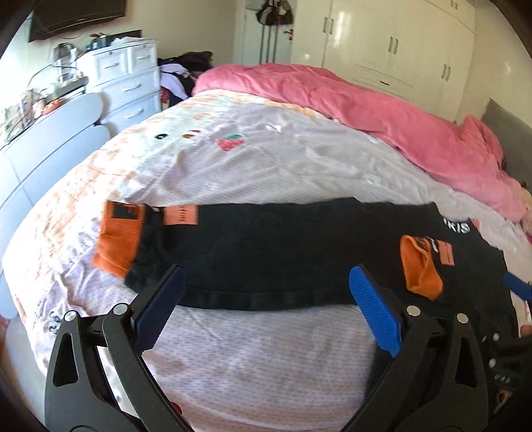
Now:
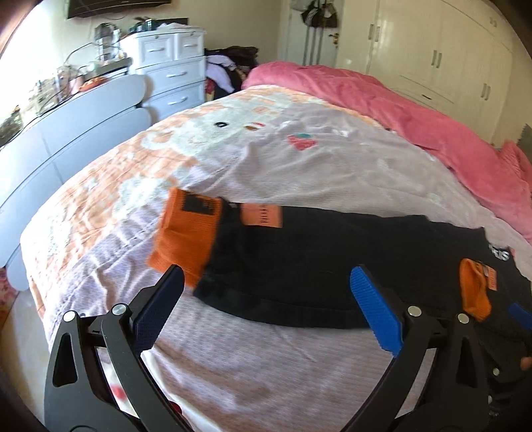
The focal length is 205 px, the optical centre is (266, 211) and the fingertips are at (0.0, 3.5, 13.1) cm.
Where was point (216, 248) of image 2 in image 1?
[140, 246]
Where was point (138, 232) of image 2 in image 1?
[88, 240]
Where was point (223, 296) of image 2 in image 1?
[145, 285]
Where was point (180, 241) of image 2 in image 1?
[112, 243]
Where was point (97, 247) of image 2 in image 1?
[60, 256]
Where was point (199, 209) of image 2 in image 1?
[125, 215]
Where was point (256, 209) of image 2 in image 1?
[177, 210]
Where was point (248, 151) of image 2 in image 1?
[177, 159]
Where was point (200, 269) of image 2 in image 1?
[128, 264]
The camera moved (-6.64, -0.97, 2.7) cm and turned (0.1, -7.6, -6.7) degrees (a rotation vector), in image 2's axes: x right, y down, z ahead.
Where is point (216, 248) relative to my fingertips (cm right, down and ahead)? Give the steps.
In image 1: (140, 246)
Lens distortion: too large to triangulate
Depth by eye ~ 17.4 cm
Right of the camera ~ -4.4 cm
Down from the camera ~ 3.2 cm
Offset = (right, down, depth) - fingertips = (-4.4, 3.2, 17.4) - (0.0, 3.5, 13.1) = (-4.4, -0.3, 4.3) cm
Between the fingers? no
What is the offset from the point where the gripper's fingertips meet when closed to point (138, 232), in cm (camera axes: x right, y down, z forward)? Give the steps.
In image 1: (88, 240)
Lens distortion: large, but it mostly cancels out here
With the camera's turn undone = (88, 240) rotated by (-0.1, 7.6, 6.7) degrees = (129, 220)
Disparity in y = 220 - 232 = -12 px
Pixels from centre = 220 - 211 = 9 px
Depth = (focal length * move down - pixels from centre * move ahead) / disparity = (205 * (-0.97) - 9 * 2.7) / (-12) = (-198.85 - 24.3) / (-12) = -223.15 / (-12) = 18.6 cm
Right of the camera ~ -13.5 cm
Down from the camera ~ 2.2 cm
Offset = (right, down, depth) - fingertips = (-13.5, 2.2, 18.6) - (0.0, 3.5, 13.1) = (-13.5, -1.3, 5.5) cm
Between the fingers? no
